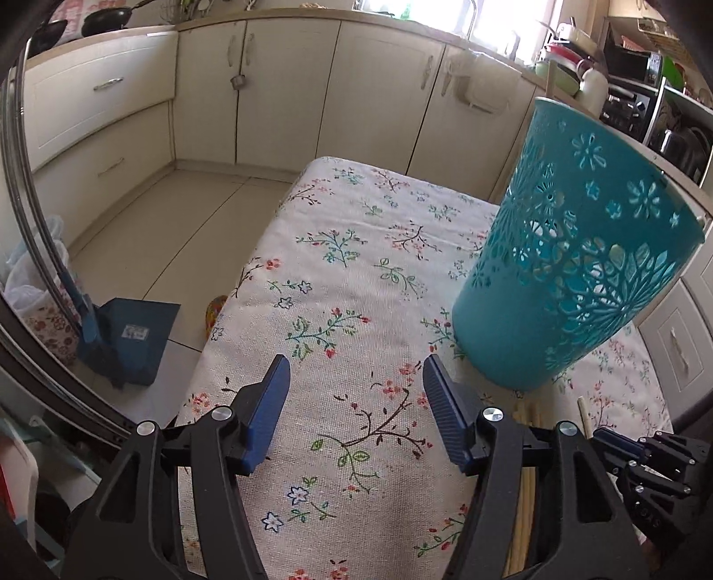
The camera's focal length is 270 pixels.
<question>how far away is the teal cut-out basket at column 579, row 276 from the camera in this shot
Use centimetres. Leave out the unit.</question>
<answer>9.0</answer>
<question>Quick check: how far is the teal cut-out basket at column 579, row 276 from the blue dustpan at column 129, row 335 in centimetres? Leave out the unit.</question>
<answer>77.8</answer>
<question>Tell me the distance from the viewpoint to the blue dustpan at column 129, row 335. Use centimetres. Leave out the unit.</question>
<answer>49.8</answer>
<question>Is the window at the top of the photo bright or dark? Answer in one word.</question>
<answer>Bright</answer>
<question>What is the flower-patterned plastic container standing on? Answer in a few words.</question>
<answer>A table with a floral cloth</answer>
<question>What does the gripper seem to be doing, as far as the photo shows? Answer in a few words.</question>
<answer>Reaching over a table, holding nothing</answer>
